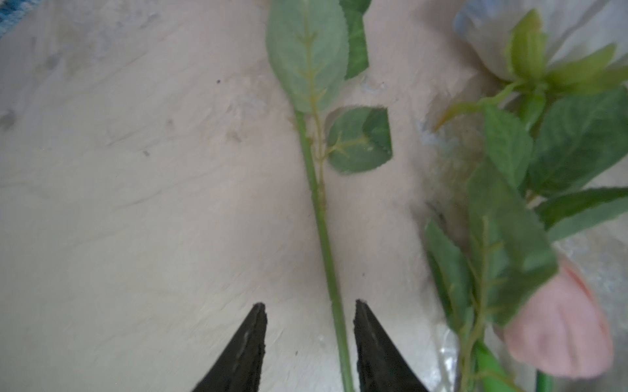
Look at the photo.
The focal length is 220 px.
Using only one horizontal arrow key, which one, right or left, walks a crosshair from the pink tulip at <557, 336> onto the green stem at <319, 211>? left
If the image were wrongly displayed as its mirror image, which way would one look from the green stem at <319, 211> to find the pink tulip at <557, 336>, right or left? left
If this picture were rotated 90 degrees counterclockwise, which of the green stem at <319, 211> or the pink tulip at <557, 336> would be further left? the green stem
